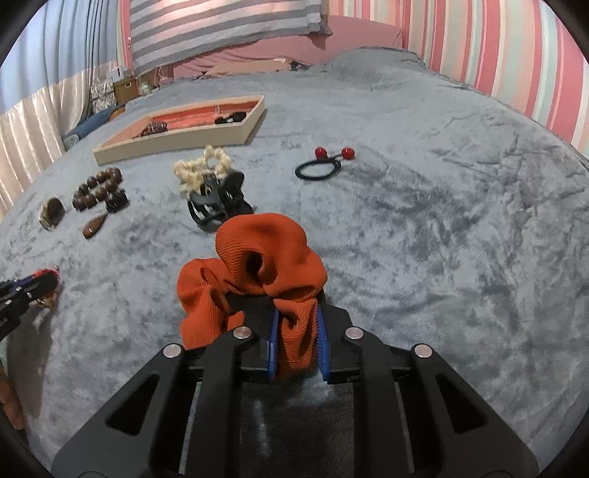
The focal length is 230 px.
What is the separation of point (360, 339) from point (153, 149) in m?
0.39

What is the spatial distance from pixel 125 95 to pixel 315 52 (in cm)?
182.2

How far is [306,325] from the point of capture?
0.09 meters

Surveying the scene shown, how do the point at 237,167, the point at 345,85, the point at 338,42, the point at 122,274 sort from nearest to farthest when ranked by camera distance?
the point at 122,274 → the point at 237,167 → the point at 345,85 → the point at 338,42

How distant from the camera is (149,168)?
0.905 feet

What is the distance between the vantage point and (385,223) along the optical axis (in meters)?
0.20

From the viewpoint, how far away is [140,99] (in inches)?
55.94

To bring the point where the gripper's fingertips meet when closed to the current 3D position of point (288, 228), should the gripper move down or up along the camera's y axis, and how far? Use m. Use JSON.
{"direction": "up", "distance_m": 0.039}

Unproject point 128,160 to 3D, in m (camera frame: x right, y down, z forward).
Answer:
(-0.295, -0.131, 0.310)

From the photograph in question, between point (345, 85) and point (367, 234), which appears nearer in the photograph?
point (367, 234)

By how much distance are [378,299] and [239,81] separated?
120.8 centimetres

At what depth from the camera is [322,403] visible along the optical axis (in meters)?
0.09

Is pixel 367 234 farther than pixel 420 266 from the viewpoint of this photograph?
Yes

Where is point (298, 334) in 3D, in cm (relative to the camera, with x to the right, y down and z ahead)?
(0.2, 4.2, 8.8)

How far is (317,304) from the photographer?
0.10m

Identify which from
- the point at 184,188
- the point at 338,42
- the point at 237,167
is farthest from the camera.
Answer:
the point at 338,42

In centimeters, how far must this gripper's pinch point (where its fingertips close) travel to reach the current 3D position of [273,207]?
10.0

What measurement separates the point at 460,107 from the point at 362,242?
430 millimetres

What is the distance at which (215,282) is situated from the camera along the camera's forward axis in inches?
4.36

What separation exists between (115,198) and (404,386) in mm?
291

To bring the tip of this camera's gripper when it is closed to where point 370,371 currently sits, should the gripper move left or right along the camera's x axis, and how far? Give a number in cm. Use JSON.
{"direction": "right", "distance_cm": 2.2}

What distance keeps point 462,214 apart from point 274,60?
1.82 meters

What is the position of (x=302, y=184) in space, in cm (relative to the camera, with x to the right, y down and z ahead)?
(0.8, -5.1, 23.2)

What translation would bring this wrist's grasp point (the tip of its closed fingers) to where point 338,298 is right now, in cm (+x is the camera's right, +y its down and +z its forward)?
(2.8, 0.6, 1.6)

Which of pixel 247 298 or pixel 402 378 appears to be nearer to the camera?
pixel 402 378

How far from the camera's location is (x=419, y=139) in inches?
12.40

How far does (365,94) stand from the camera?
0.62 metres
